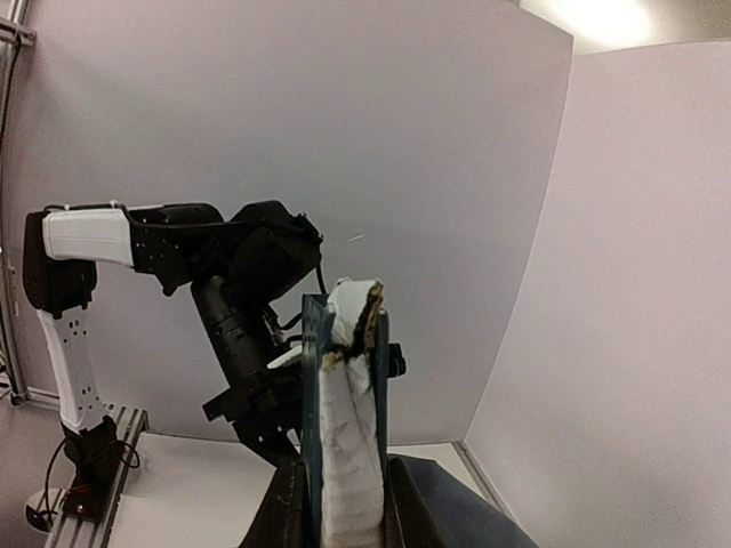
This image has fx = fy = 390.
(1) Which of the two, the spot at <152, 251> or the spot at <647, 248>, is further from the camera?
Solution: The spot at <647, 248>
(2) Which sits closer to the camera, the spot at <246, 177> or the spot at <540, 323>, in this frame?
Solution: The spot at <246, 177>
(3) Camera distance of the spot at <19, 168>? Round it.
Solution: 51 cm
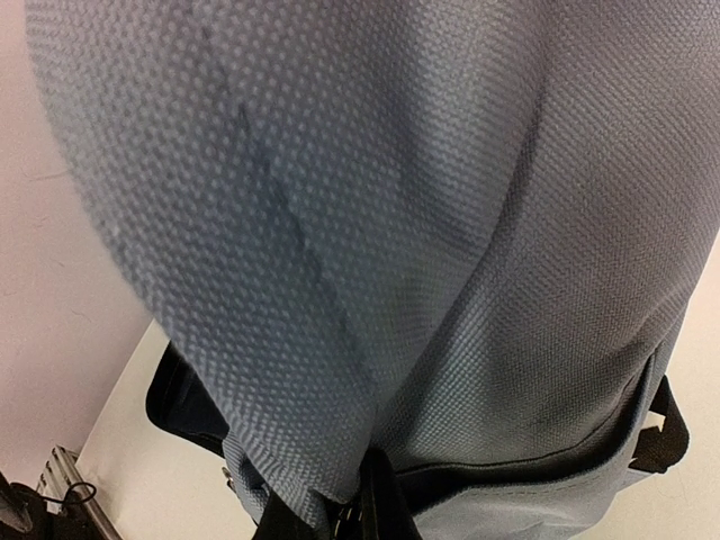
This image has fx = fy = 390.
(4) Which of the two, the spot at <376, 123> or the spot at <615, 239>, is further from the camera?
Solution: The spot at <615, 239>
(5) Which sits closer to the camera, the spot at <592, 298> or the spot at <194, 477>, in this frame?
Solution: The spot at <592, 298>
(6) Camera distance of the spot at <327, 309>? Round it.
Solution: 6 cm
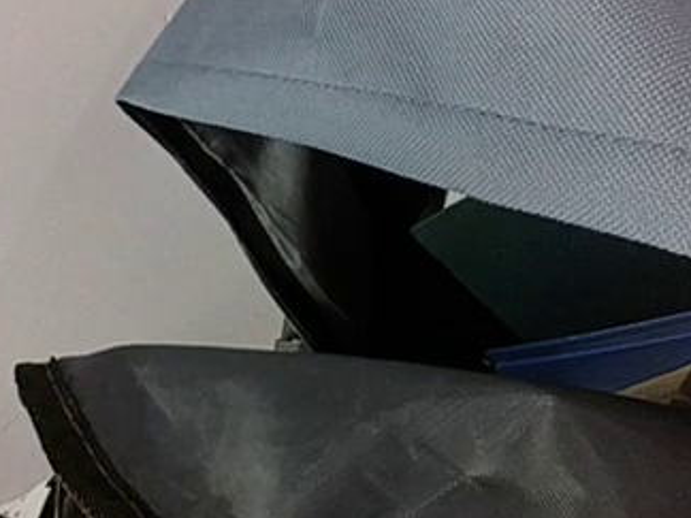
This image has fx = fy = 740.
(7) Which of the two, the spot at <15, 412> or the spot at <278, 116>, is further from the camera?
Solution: The spot at <15, 412>
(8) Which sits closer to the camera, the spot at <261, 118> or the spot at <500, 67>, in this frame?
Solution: The spot at <500, 67>
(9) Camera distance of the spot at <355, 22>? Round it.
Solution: 17 cm
